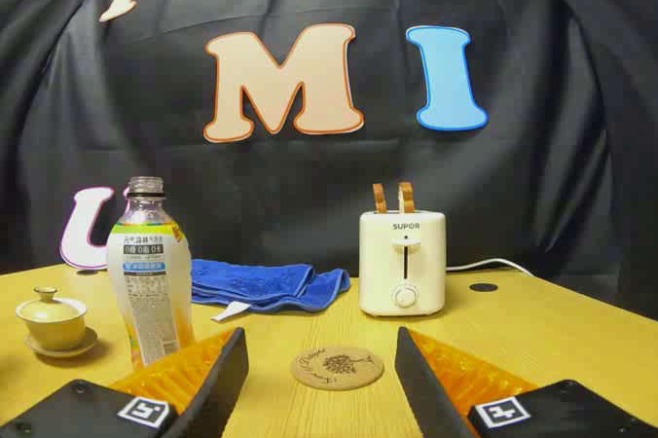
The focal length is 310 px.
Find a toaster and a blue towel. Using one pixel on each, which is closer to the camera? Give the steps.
Toaster: pixel (402, 262), depth ~ 42.9 cm
Blue towel: pixel (264, 283), depth ~ 57.1 cm
Comparison: 42.9 < 57.1
Closer: toaster
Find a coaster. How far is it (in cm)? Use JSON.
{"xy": [338, 367], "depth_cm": 29.6}
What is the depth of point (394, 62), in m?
0.724
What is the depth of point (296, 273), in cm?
63.8
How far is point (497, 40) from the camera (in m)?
0.678
